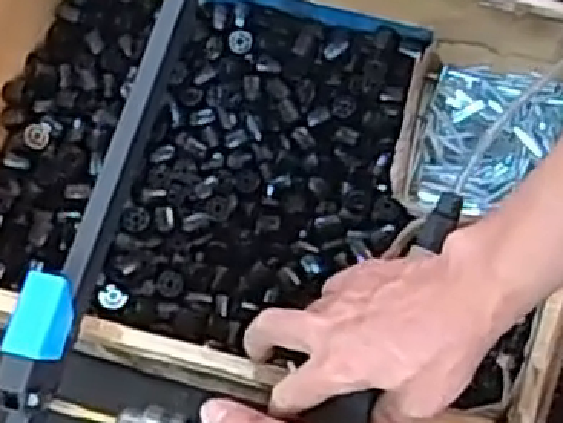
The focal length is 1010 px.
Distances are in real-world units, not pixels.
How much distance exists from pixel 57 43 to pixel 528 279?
56.6cm

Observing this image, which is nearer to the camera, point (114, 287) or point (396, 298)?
point (396, 298)

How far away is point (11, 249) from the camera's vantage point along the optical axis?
87.0 cm

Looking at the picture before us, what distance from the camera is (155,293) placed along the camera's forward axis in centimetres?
84.3

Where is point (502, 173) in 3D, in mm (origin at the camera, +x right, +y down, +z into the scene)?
(190, -32, 851)

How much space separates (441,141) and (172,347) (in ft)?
1.030

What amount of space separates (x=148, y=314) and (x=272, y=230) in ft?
0.401

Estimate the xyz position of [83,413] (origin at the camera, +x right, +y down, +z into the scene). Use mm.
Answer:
(-129, 133, 688)

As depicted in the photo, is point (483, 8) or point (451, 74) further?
point (451, 74)

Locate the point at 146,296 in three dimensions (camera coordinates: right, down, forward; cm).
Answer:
(-10.9, 6.9, 84.0)

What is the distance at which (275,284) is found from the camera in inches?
33.41

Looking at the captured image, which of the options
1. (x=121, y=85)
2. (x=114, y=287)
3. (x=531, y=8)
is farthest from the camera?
(x=121, y=85)

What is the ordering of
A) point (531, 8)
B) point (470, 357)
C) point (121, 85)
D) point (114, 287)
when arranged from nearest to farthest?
point (470, 357) < point (531, 8) < point (114, 287) < point (121, 85)

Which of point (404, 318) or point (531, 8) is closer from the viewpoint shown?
point (404, 318)

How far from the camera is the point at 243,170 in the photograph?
0.891 m

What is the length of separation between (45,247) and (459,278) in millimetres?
410

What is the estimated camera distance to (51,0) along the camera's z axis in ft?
3.142

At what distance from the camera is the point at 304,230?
85.5cm

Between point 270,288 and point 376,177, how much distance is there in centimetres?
13.0

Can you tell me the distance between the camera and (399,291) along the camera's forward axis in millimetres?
608

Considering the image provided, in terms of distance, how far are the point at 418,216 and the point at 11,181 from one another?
0.352 metres

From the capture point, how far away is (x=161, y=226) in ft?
2.843

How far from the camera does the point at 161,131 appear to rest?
909 millimetres
